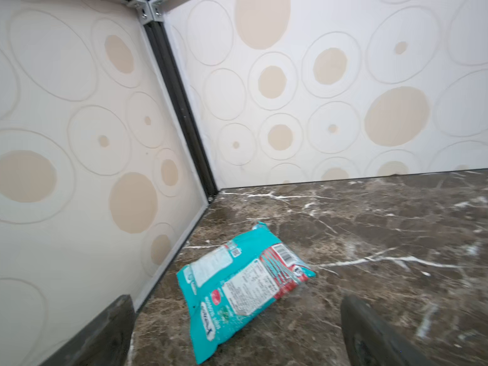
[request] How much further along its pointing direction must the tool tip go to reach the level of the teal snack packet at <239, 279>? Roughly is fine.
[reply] 13 cm.
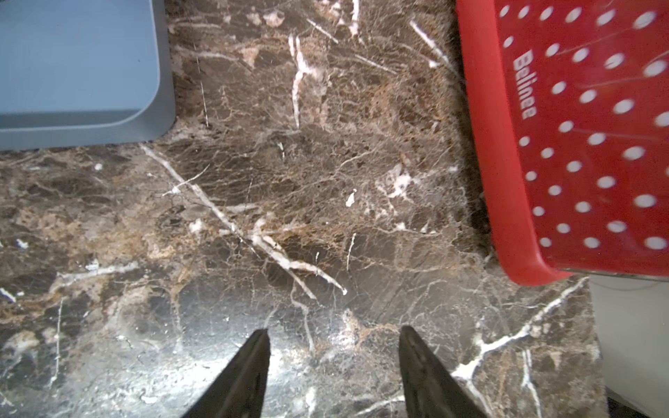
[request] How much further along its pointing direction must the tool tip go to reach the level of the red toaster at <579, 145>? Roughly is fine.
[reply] 8 cm.
